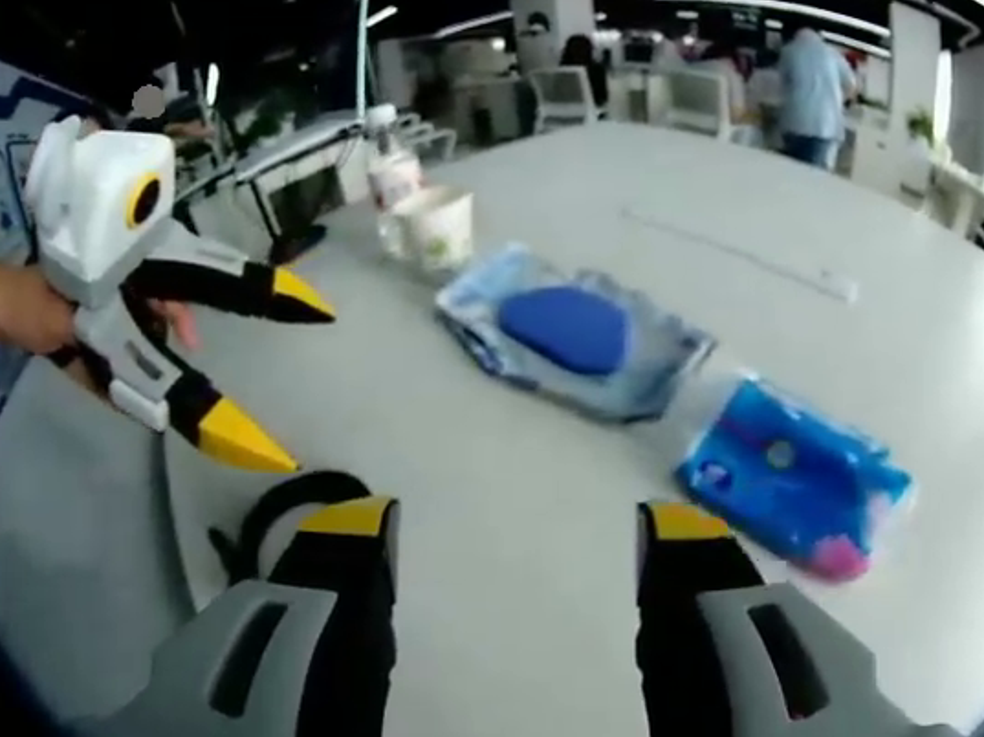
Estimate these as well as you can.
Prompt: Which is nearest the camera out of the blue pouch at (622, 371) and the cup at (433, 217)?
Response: The blue pouch is closest.

